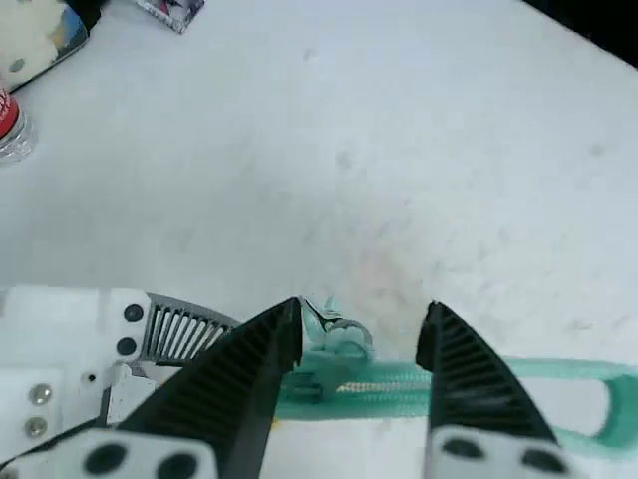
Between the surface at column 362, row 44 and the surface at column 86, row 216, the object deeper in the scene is the surface at column 362, row 44.
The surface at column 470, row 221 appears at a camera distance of 38.0 centimeters.
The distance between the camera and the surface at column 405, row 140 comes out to 40.6 centimeters.
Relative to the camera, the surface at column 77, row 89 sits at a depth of 42.7 centimeters.
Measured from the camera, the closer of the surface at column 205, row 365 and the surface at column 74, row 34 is the surface at column 205, row 365.
